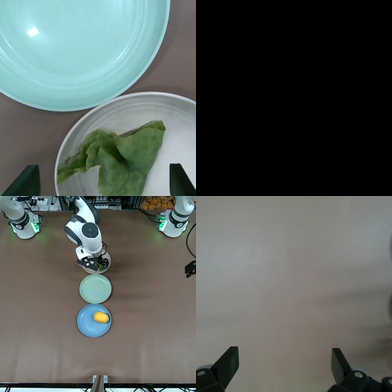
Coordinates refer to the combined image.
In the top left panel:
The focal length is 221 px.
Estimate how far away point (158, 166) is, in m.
0.246
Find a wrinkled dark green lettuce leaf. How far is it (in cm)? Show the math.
Position in the image: (118, 168)
Endpoints: (84, 140), (148, 171)
Apparent size = sqrt((148 - 84)^2 + (171 - 140)^2) = 71 px
Physical size ≈ 7.5 cm
Depth = focal length * physical size / apparent size = 221 * 7.5 / 71 = 23.3 cm
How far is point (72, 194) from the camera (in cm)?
24.1
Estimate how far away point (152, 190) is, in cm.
25.2
